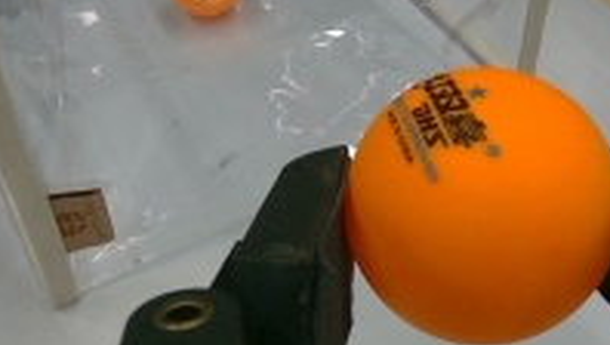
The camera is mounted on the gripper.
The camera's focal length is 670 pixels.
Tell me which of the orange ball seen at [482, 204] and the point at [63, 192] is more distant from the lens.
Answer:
the point at [63, 192]
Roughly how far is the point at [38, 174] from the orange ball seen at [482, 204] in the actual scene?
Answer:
~20.4 centimeters
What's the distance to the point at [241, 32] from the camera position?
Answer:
~39.4 centimeters
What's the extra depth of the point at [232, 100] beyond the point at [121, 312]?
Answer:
~7.1 centimeters
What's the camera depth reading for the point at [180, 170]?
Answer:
~33.4 centimeters
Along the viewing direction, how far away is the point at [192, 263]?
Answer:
~30.2 centimeters
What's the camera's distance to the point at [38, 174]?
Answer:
~24.3 centimeters
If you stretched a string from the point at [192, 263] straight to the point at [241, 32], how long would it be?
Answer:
~15.1 centimeters
